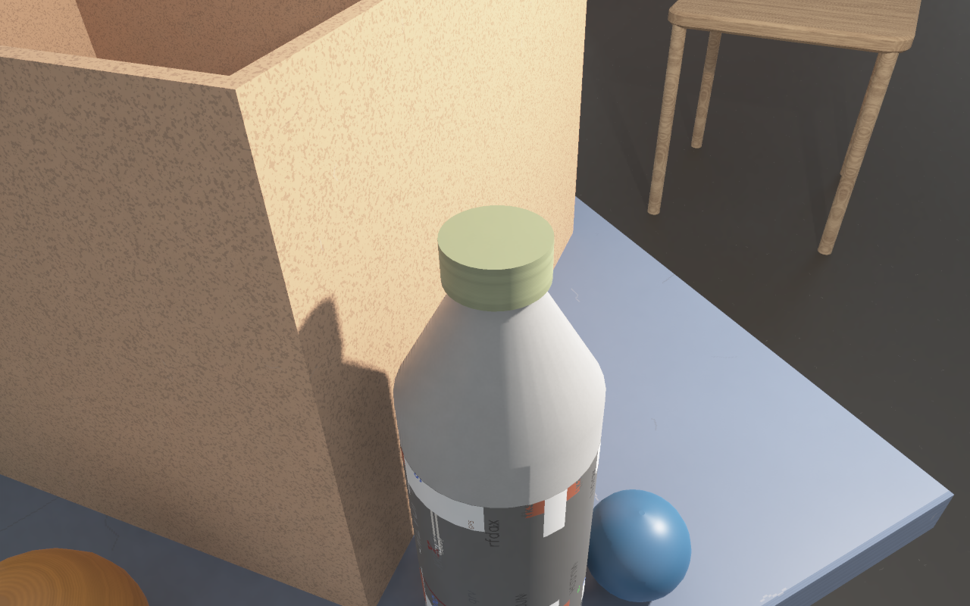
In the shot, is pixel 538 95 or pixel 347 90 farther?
pixel 538 95

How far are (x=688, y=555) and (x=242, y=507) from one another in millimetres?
171

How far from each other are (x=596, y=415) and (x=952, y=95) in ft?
8.133

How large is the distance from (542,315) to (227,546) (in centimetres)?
19.2

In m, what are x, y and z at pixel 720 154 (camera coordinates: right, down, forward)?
(0.630, -0.399, 1.887)

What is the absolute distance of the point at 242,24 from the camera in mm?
492

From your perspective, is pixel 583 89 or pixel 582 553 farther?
pixel 583 89

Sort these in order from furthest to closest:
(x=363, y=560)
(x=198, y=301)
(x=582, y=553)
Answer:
1. (x=363, y=560)
2. (x=582, y=553)
3. (x=198, y=301)

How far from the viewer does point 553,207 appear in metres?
0.432

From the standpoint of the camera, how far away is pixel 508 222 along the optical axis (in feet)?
0.609

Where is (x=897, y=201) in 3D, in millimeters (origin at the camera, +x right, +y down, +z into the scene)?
(980, -240, 1674)

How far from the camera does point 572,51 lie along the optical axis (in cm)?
39.7

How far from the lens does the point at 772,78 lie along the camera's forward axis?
7.498 feet

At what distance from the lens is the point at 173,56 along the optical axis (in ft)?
1.743

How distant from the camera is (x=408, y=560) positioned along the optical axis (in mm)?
304

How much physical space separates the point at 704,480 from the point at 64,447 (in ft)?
0.930

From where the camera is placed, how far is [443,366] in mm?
190
